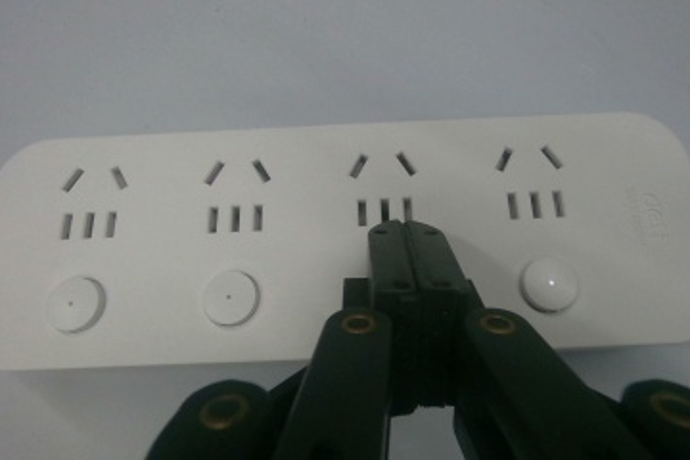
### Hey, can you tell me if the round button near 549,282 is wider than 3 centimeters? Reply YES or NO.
NO

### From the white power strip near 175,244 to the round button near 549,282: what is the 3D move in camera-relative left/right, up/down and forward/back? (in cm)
10.1 centimeters right, 1.0 centimeters down, 0.6 centimeters back

